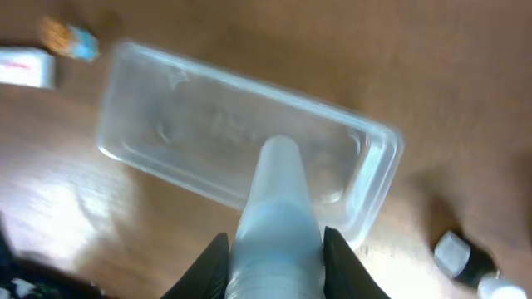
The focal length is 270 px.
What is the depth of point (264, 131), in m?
0.378
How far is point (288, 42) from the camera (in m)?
0.358
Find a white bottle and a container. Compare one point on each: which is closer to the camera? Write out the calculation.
White bottle: pixel (278, 270), depth: about 7.3 cm
Container: pixel (193, 116), depth: about 39.3 cm
Comparison: 7.3 < 39.3
Answer: white bottle
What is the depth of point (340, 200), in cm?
37.3
